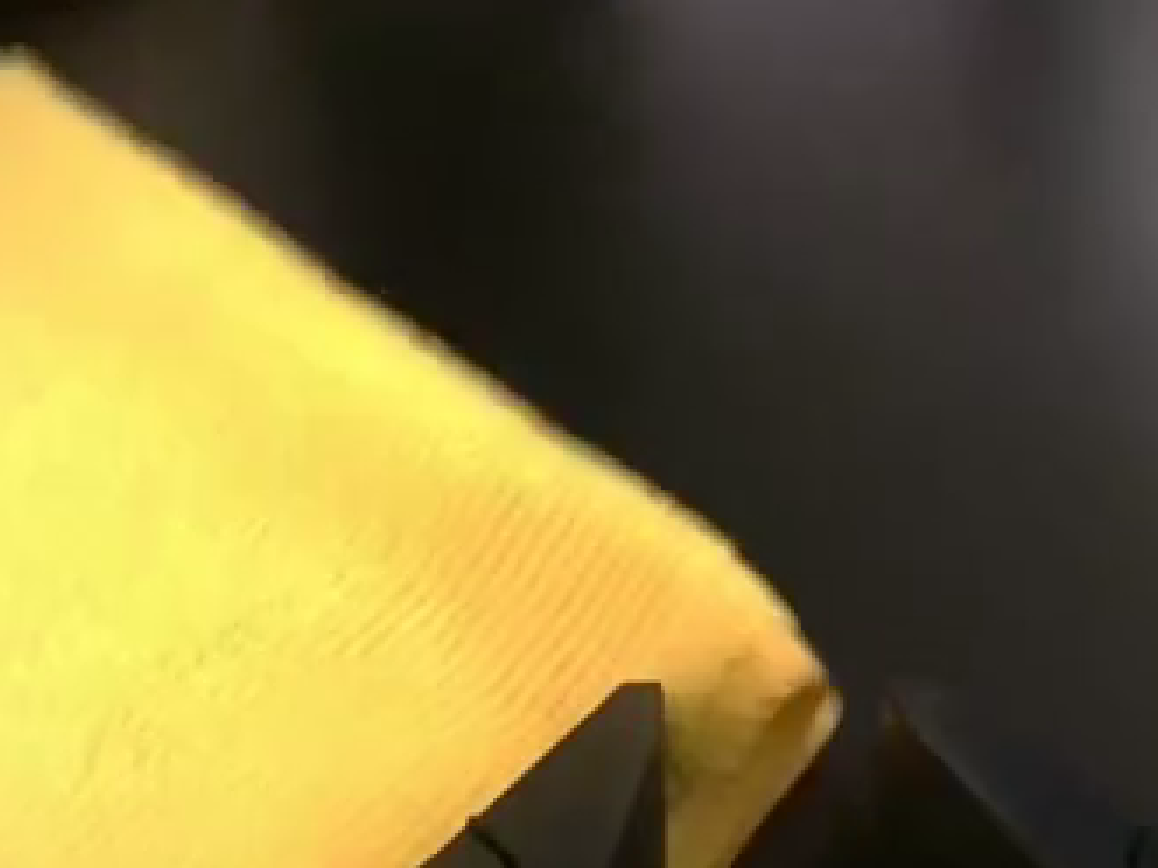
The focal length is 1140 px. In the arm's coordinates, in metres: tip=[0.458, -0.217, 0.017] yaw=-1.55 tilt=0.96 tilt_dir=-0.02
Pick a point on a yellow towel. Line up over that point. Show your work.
Yellow towel: at (89, 586)
Going straight down, the gripper lands at: (772, 750)
Error right in the image: about -0.072 m
Error up in the image: about 0.017 m
Image right, in the arm's axes = (cos(yaw), sin(yaw)) = (cos(-1.55), sin(-1.55)) = (0.021, -1.000)
Image up, in the arm's axes = (-sin(yaw), cos(yaw)) = (1.000, 0.021)
Move = error right * image right + error up * image up = -0.072 * (0.021, -1.000) + 0.017 * (1.000, 0.021) = (0.015, 0.072) m
New position = tip + move = (0.458, -0.217) + (0.015, 0.072) = (0.473, -0.145) m
Length of the move = sqrt(0.015^2 + 0.072^2) = 0.074 m
Lined up already (within 0.02 m)? 0.074 >= 0.02, so no
